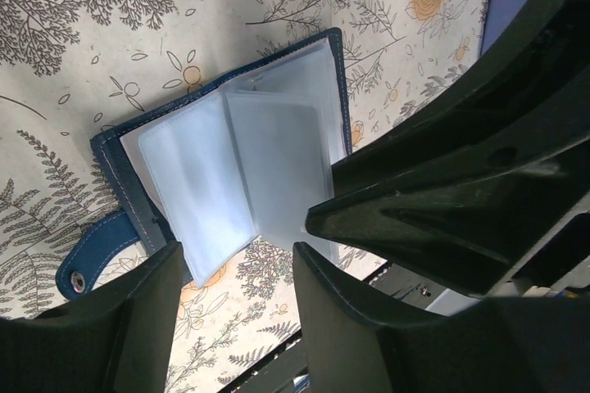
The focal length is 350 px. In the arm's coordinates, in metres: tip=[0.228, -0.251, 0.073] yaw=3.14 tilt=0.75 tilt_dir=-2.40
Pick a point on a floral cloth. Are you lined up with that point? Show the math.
Floral cloth: at (26, 73)
Spot straight below the gripper: (187, 205)
Gap right in the picture ≈ -0.060 m
Gap up in the picture ≈ 0.067 m
Picture right, in the arm's axes = (cos(yaw), sin(yaw)) = (cos(3.14), sin(3.14)) = (-1.000, 0.002)
Picture up, in the arm's axes = (-sin(yaw), cos(yaw)) = (-0.002, -1.000)
Move = gap right * picture right + gap up * picture up = -0.060 * (-1.000, 0.002) + 0.067 * (-0.002, -1.000) = (0.060, -0.067) m
New position = tip + move = (0.228, -0.251) + (0.060, -0.067) = (0.288, -0.318) m
Distance to move = sqrt(0.060^2 + (-0.067)^2) = 0.090 m
Lined up (within 0.02 m)? 0.090 >= 0.02, so no
